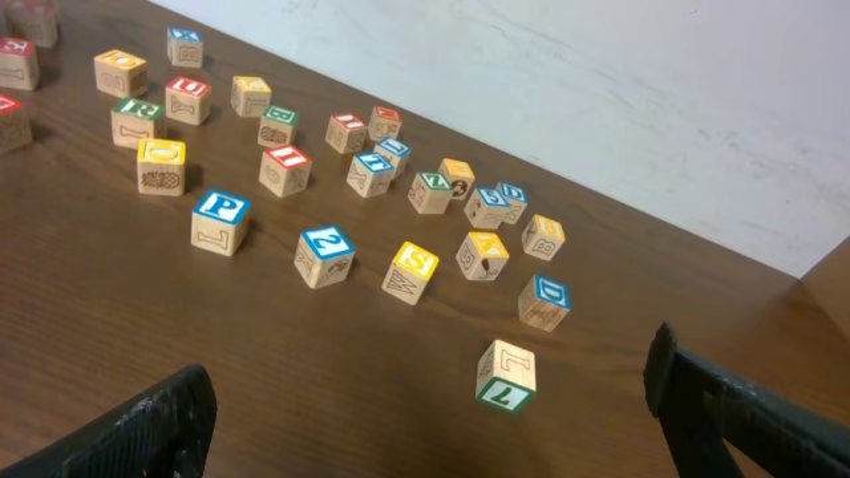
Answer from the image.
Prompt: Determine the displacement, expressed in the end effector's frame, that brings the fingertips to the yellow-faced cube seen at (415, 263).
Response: 0.6 cm left, 7.9 cm down, 21.0 cm forward

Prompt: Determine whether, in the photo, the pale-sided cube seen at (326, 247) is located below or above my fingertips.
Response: above

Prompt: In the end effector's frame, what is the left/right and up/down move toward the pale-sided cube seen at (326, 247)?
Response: 6.7 cm left, 5.9 cm down

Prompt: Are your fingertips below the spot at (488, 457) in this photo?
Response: nope

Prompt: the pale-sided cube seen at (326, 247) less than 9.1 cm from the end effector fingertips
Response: nope

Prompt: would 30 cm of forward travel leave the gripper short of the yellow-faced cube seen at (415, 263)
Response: nope

